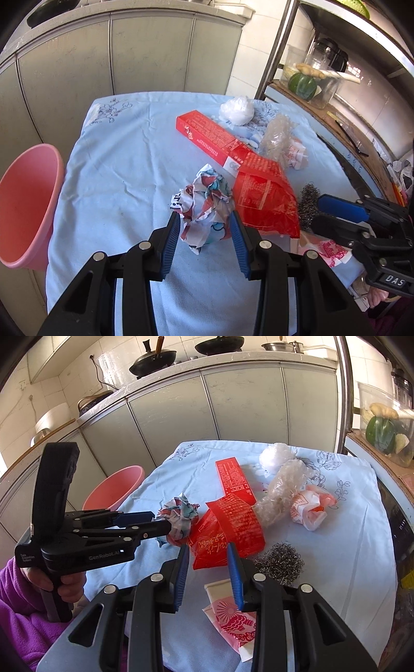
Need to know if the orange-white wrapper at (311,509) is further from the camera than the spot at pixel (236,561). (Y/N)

Y

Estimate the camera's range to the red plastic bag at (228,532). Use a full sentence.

In this image, the depth of the red plastic bag at (228,532) is roughly 16.0 cm.

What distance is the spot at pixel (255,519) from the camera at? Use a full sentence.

The spot at pixel (255,519) has a depth from the camera of 17.7 cm.

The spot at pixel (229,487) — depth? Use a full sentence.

The range from the camera to the spot at pixel (229,487) is 24.7 cm.

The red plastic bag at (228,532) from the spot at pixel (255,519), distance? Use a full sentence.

The distance from the red plastic bag at (228,532) to the spot at pixel (255,519) is 4.0 cm.

